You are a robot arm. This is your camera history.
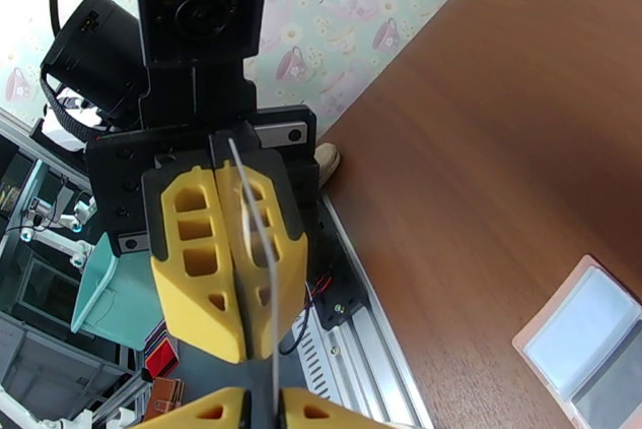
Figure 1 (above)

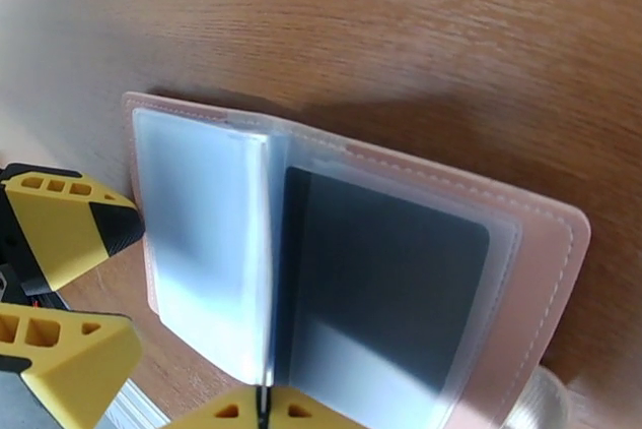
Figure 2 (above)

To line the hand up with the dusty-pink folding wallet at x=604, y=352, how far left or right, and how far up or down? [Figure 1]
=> right by 10.1 inches, then down by 5.5 inches
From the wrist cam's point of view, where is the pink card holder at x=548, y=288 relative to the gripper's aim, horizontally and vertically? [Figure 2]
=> right by 2.1 inches, then up by 1.3 inches
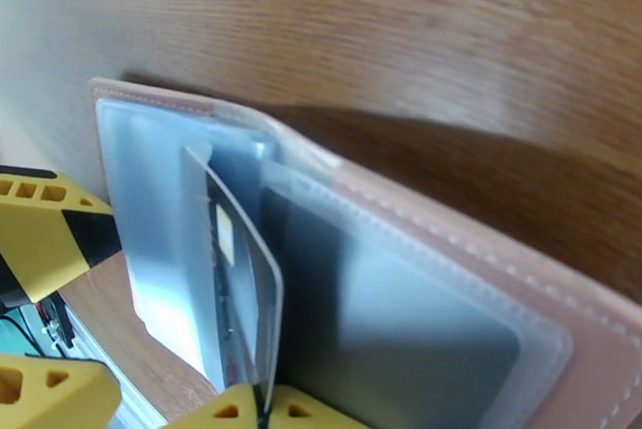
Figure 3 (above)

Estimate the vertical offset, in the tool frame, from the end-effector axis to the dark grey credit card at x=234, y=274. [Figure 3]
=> up by 1.1 inches
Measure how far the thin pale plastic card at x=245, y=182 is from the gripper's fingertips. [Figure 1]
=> around 2.9 inches
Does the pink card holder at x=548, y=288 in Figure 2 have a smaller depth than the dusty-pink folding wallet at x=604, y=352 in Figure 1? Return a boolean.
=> true
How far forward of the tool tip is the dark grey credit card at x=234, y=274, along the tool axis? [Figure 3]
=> around 0.4 inches
